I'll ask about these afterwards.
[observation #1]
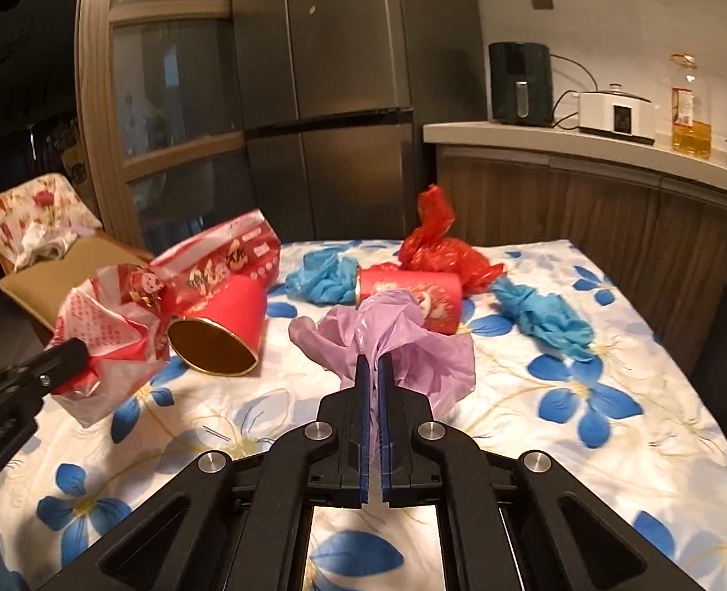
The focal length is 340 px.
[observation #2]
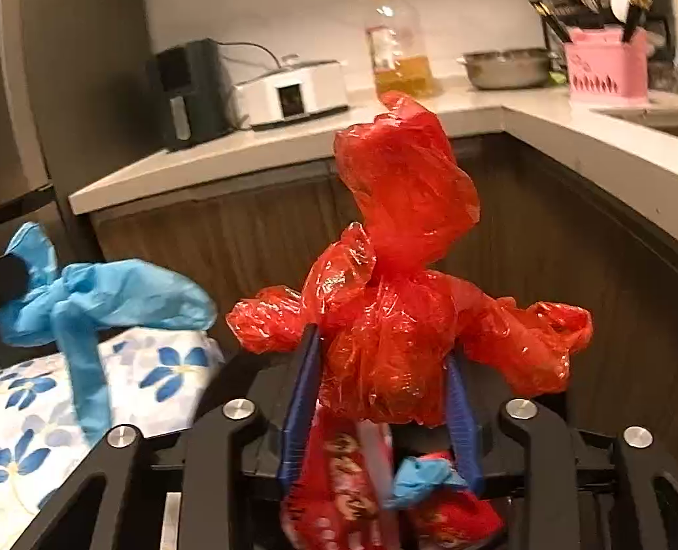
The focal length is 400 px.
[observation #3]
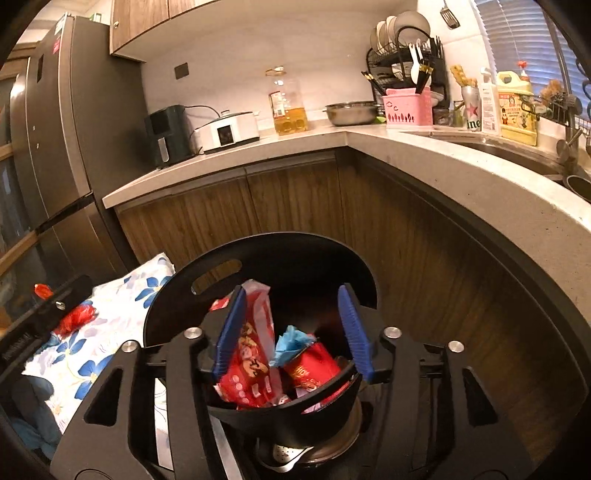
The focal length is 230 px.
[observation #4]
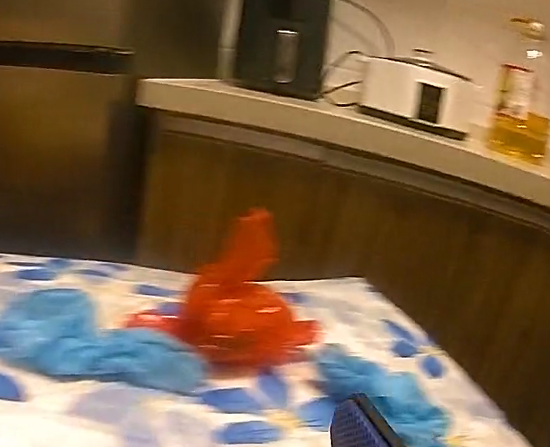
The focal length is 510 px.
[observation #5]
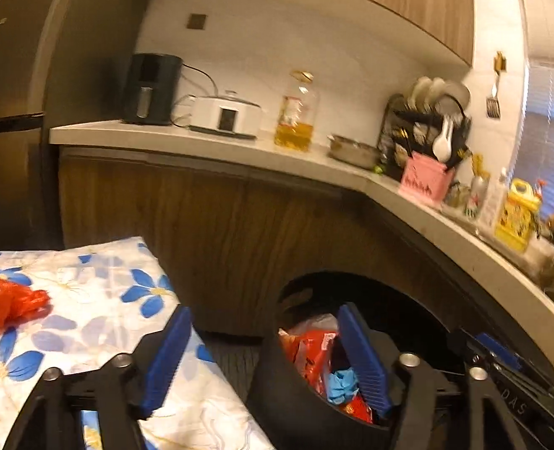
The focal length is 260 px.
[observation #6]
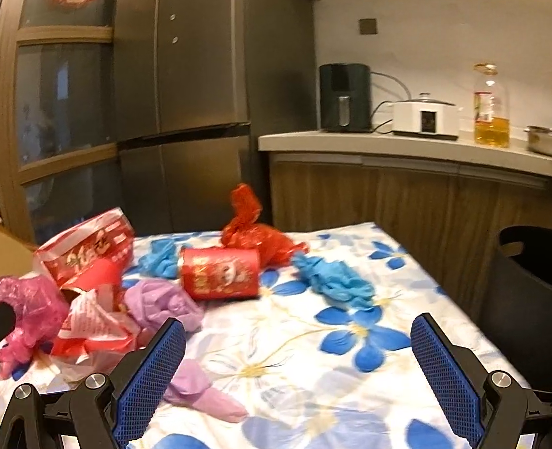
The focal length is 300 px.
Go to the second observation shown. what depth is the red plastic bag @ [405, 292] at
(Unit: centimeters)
11.0
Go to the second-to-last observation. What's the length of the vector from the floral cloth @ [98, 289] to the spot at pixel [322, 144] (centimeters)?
118.2
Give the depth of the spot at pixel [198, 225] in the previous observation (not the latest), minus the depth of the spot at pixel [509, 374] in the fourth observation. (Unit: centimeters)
-20.0
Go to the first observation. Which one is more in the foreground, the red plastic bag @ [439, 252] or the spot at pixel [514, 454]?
spot at pixel [514, 454]
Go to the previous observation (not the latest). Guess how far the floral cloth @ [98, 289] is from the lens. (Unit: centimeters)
27.6
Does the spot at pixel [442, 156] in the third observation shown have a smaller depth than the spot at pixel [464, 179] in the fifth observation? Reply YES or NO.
YES
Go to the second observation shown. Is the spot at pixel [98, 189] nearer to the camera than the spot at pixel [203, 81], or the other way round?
spot at pixel [98, 189]
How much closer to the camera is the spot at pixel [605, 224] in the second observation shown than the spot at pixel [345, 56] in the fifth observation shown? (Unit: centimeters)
71.5
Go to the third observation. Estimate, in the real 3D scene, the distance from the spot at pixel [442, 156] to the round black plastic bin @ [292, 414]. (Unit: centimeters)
27.3
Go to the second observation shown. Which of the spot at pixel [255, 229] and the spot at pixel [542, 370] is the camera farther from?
spot at pixel [255, 229]
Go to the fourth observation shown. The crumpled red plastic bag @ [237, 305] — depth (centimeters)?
33.5
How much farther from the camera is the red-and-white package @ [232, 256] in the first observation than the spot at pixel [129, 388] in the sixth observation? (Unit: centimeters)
28.4
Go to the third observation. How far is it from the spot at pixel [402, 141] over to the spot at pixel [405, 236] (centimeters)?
19.6
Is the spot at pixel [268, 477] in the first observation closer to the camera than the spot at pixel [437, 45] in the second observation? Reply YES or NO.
YES
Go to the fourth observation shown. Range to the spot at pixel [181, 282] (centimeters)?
50.4
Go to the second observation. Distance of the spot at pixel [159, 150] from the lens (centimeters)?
117.4
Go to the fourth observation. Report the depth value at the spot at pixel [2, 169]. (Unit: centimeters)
83.3
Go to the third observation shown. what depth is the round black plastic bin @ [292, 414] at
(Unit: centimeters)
10.7
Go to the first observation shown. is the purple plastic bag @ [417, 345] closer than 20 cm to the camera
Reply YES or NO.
YES
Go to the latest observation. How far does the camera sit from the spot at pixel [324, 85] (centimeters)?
110.8
